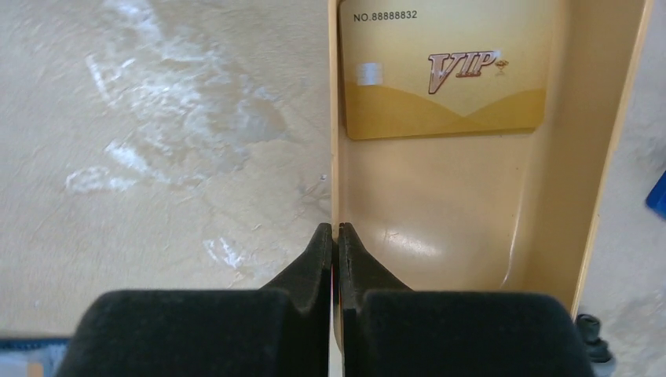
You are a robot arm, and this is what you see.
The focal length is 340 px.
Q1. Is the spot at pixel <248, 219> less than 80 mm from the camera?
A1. Nope

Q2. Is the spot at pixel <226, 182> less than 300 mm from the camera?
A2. Yep

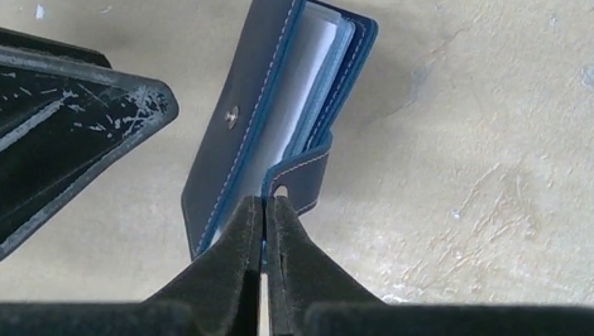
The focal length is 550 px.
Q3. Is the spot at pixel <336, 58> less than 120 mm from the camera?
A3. Nope

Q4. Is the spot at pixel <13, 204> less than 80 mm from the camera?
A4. Nope

